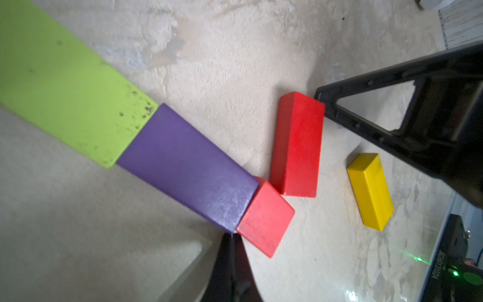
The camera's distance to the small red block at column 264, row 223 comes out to 87 mm.
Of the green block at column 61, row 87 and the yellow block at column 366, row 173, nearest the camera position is the green block.
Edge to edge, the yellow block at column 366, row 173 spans 31 mm.
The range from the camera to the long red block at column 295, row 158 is 102 mm.
